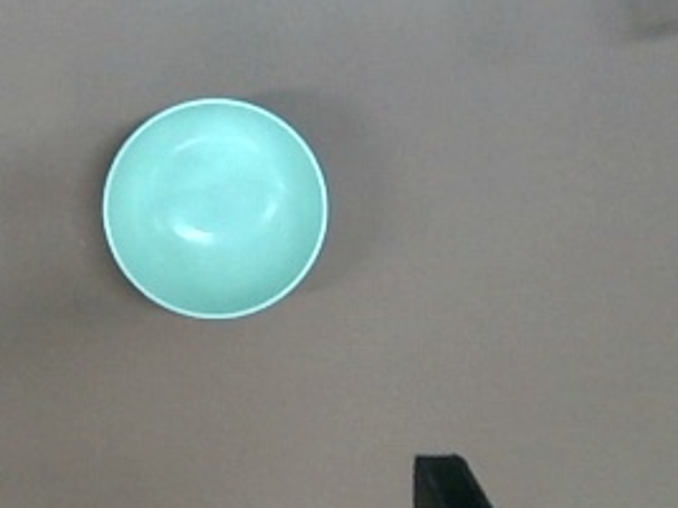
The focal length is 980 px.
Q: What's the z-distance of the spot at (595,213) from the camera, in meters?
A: Estimated at 0.659 meters.
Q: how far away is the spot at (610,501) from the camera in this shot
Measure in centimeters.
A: Depth: 70.8 centimeters.
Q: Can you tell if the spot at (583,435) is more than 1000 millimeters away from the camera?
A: no
